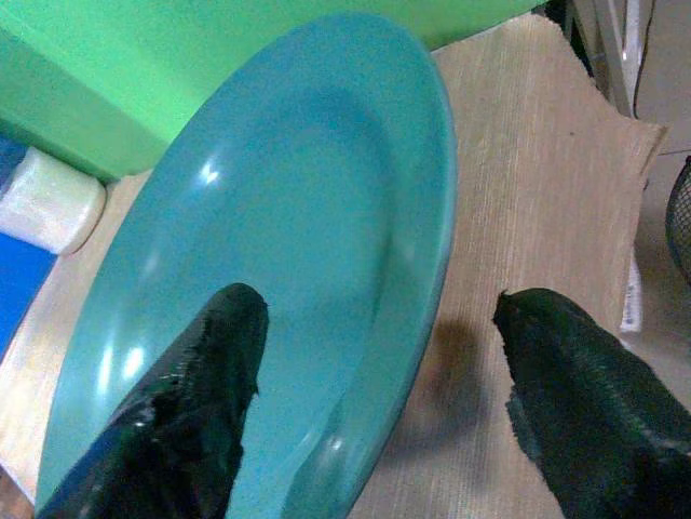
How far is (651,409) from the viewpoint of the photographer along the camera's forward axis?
0.061m

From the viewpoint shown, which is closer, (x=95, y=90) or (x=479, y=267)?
(x=479, y=267)

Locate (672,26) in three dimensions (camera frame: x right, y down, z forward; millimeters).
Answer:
(645, -455, 864)

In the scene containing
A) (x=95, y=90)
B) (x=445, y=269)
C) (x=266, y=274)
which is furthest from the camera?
(x=95, y=90)

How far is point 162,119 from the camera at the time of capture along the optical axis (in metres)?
0.368

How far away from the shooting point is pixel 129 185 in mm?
490

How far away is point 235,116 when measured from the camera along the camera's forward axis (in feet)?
0.724

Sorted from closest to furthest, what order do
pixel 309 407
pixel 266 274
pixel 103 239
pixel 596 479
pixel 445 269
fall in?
pixel 596 479 → pixel 445 269 → pixel 309 407 → pixel 266 274 → pixel 103 239

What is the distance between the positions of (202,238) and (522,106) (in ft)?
0.544

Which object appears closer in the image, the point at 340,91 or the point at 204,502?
the point at 204,502

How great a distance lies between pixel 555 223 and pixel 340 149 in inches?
3.31

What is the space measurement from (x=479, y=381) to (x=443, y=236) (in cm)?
7.3

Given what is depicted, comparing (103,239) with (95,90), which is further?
(103,239)

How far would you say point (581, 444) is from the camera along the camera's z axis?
7.0 centimetres

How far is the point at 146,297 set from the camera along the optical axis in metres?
0.241

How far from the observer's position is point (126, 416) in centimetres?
6.2

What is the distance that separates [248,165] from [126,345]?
0.117 metres

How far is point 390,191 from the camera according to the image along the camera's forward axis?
5.04 inches

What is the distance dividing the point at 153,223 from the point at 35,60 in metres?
0.218

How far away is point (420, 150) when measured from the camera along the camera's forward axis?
0.107 meters

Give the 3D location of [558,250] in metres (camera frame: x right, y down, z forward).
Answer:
(0.076, -0.002, 0.156)

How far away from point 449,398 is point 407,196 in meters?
0.076

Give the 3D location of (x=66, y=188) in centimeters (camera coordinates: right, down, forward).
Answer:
(-32.1, -7.7, 49.6)
